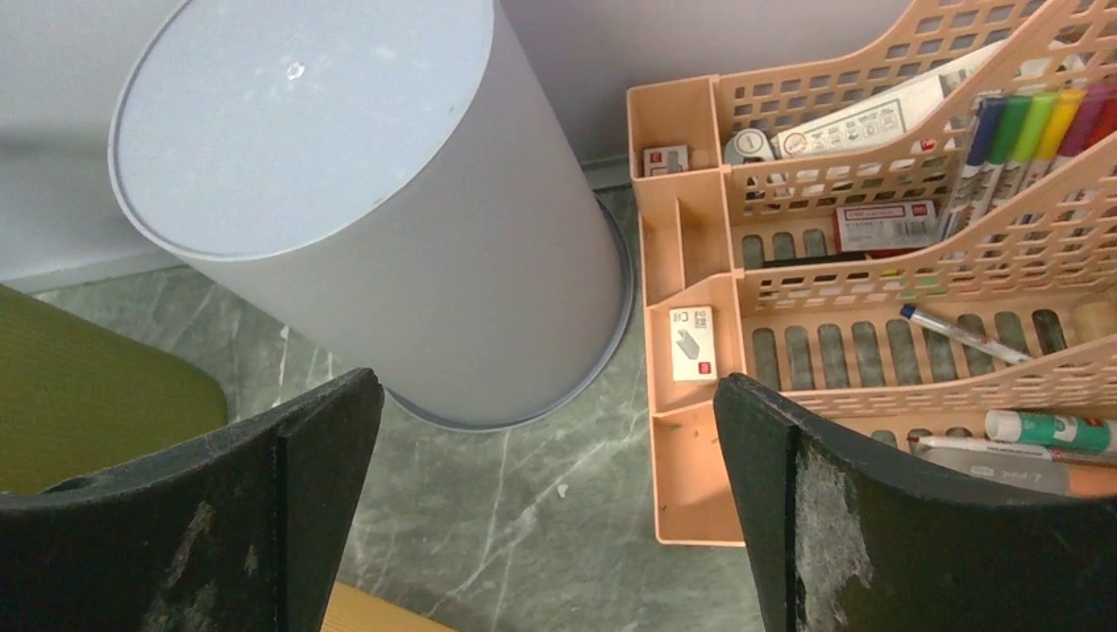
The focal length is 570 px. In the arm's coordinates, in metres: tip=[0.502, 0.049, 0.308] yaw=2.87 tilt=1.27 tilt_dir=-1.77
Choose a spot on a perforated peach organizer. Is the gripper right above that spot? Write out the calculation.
Perforated peach organizer: pixel (1013, 277)
Where the gripper would land: (652, 491)
Error right in the picture ≈ 0.249 m
Error up in the picture ≈ 0.124 m
Picture right, in the arm's axes = (cos(yaw), sin(yaw)) = (cos(2.87), sin(2.87)) = (-0.963, 0.268)
Picture up, in the arm's axes = (-sin(yaw), cos(yaw)) = (-0.268, -0.963)
Move = error right × picture right + error up × picture up = 0.249 × (-0.963, 0.268) + 0.124 × (-0.268, -0.963) = (-0.273, -0.053) m
Goal = tip + move = (0.502, 0.049) + (-0.273, -0.053) = (0.229, -0.004) m
Distance to move = √((-0.273)² + (-0.053)²) = 0.278 m
Lined up (within 0.02 m)? 0.278 ≥ 0.02, so no
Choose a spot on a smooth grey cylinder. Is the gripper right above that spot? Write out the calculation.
Smooth grey cylinder: pixel (362, 184)
Where the gripper would land: (652, 491)
Error right in the picture ≈ -0.083 m
Error up in the picture ≈ 0.093 m
Picture right, in the arm's axes = (cos(yaw), sin(yaw)) = (cos(2.87), sin(2.87)) = (-0.963, 0.268)
Picture up, in the arm's axes = (-sin(yaw), cos(yaw)) = (-0.268, -0.963)
Move = error right × picture right + error up × picture up = -0.083 × (-0.963, 0.268) + 0.093 × (-0.268, -0.963) = (0.055, -0.112) m
Goal = tip + move = (0.502, 0.049) + (0.055, -0.112) = (0.557, -0.063) m
Distance to move = √(0.055² + (-0.112)²) = 0.125 m
Lined up (within 0.02 m)? 0.125 ≥ 0.02, so no
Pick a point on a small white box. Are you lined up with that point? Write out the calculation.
Small white box: pixel (692, 319)
Where the gripper would land: (652, 491)
Error right in the picture ≈ 0.039 m
Error up in the picture ≈ 0.114 m
Picture right, in the arm's axes = (cos(yaw), sin(yaw)) = (cos(2.87), sin(2.87)) = (-0.963, 0.268)
Picture up, in the arm's axes = (-sin(yaw), cos(yaw)) = (-0.268, -0.963)
Move = error right × picture right + error up × picture up = 0.039 × (-0.963, 0.268) + 0.114 × (-0.268, -0.963) = (-0.068, -0.099) m
Goal = tip + move = (0.502, 0.049) + (-0.068, -0.099) = (0.434, -0.050) m
Distance to move = √((-0.068)² + (-0.099)²) = 0.120 m
Lined up (within 0.02 m)? 0.120 ≥ 0.02, so no
